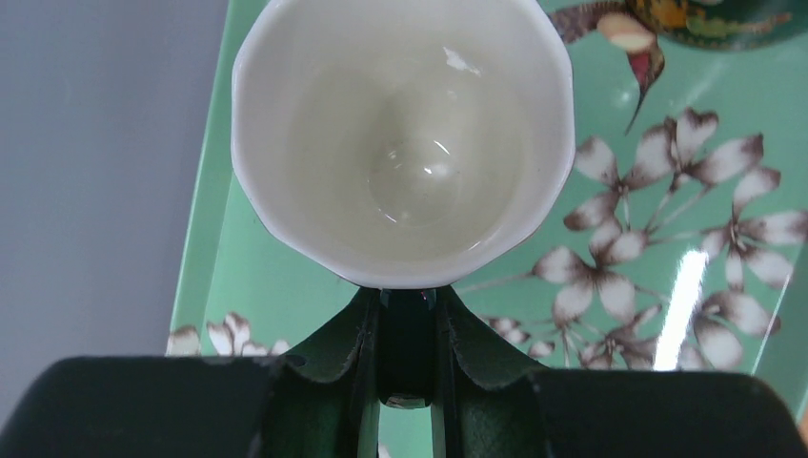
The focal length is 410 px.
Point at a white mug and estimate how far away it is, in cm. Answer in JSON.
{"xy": [402, 145], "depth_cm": 14.4}
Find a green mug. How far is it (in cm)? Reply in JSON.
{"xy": [714, 24], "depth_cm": 16.9}
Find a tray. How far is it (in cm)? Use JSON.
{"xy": [595, 298], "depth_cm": 19.3}
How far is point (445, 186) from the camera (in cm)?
14.2
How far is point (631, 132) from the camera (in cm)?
18.6
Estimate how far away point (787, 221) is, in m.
0.17
